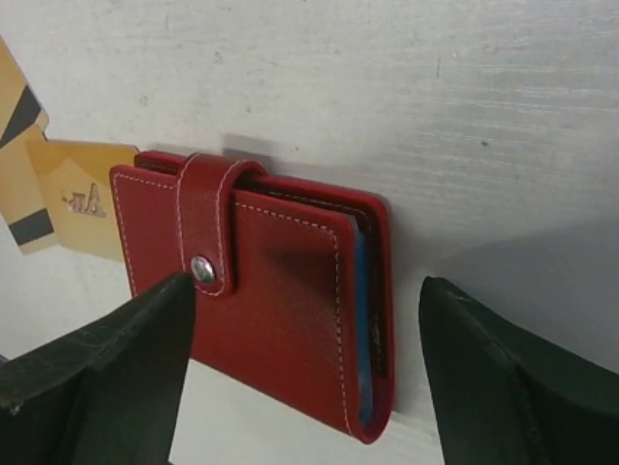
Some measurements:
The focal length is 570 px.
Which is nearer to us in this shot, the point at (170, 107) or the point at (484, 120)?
The point at (484, 120), by the look of it.
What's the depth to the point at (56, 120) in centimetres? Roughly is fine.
Maybe 24 centimetres.
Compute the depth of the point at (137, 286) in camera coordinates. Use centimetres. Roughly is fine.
It's about 21 centimetres away.
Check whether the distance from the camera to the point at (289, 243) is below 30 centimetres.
Yes
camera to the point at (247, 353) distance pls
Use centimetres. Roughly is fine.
Somewhere near 18 centimetres.
